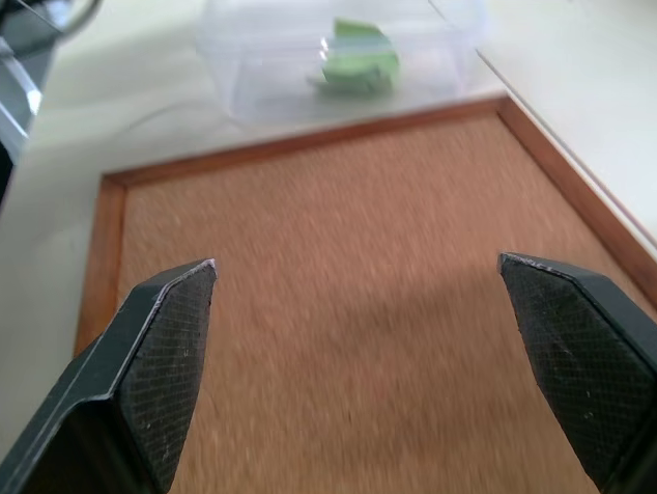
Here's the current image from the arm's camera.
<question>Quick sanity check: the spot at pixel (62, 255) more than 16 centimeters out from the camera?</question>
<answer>Yes</answer>
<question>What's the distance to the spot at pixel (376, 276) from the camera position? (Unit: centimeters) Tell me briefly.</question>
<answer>Roughly 21.6 centimeters.</answer>
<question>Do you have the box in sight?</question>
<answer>Yes</answer>
